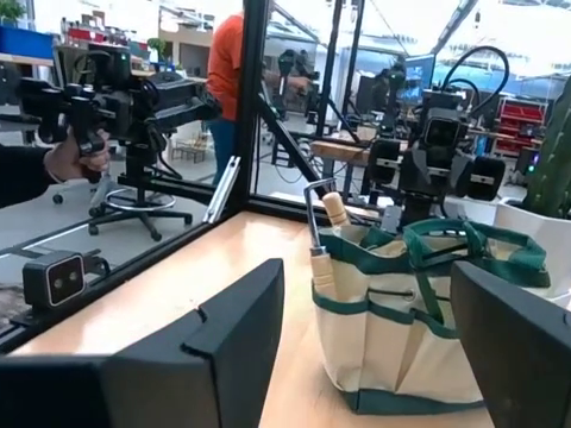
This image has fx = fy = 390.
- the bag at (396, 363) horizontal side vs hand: right
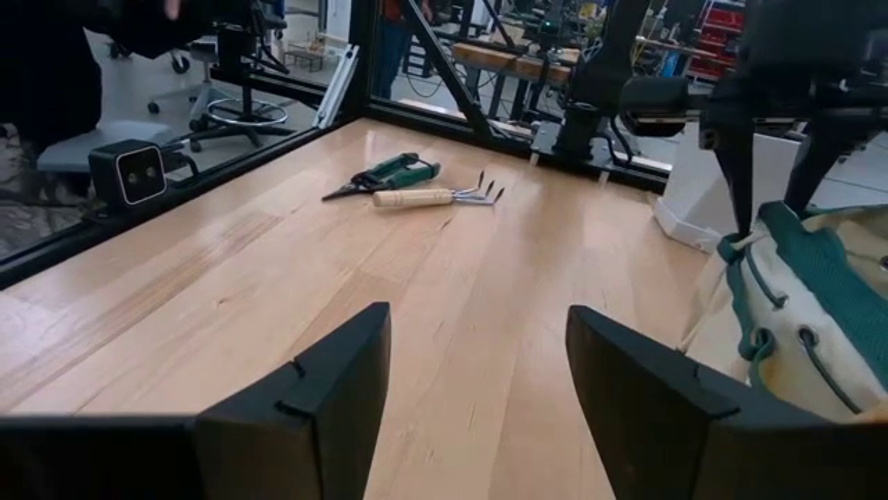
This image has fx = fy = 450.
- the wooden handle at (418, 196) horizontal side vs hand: left
